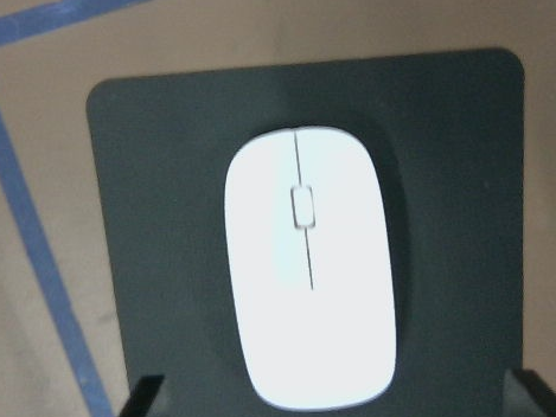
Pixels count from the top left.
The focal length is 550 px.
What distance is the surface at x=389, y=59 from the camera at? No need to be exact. About 8 inches.
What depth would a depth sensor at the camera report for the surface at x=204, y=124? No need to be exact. Around 8 inches.
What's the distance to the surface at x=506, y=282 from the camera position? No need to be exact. About 9 inches from the camera.
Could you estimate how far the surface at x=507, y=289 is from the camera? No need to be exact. Estimated at 9 inches.
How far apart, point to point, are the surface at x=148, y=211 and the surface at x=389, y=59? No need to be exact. About 4 inches apart.
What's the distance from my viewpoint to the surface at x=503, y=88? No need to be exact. I'd estimate 8 inches.
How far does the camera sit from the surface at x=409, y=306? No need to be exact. Depth: 9 inches.
